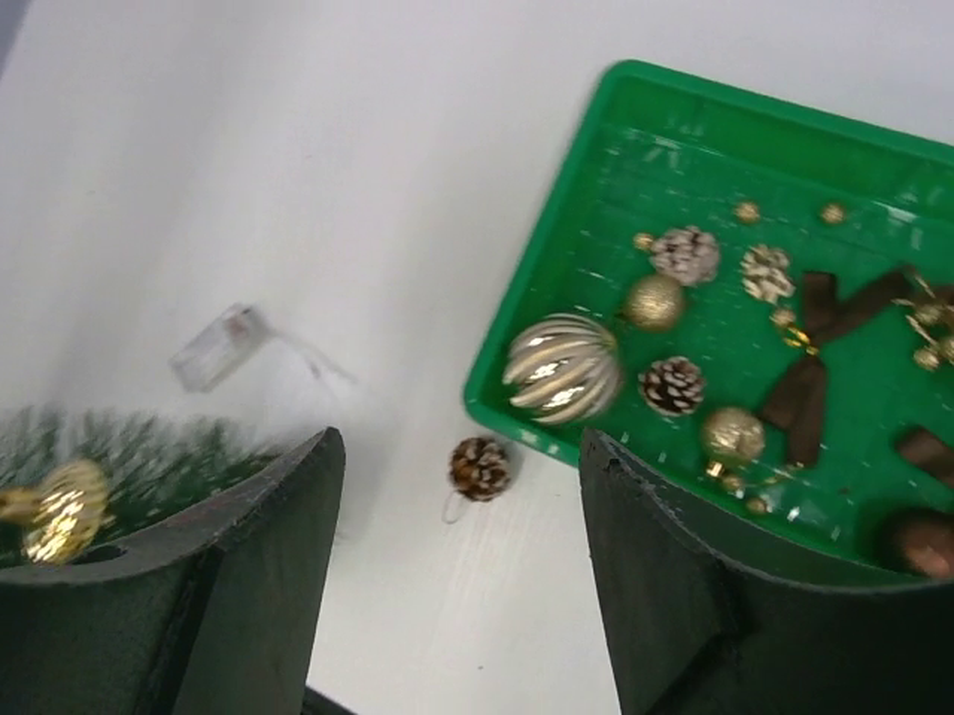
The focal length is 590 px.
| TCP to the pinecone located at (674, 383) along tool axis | 14 cm |
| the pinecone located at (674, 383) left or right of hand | right |
